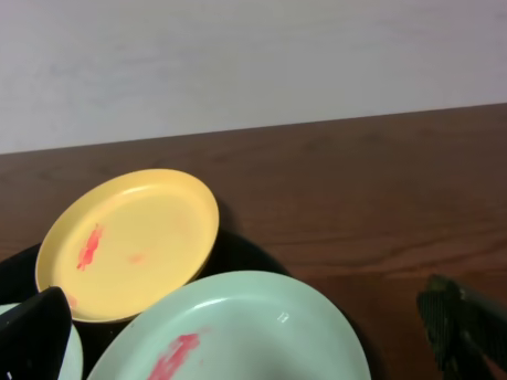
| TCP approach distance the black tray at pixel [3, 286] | 209 millimetres |
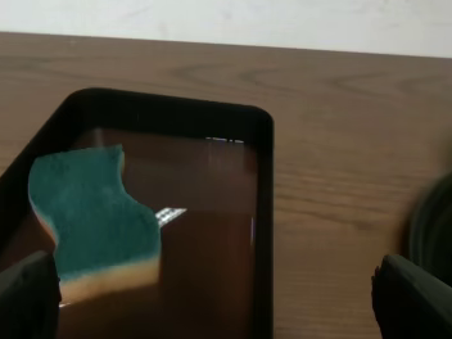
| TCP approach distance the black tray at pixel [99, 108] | 290 millimetres |
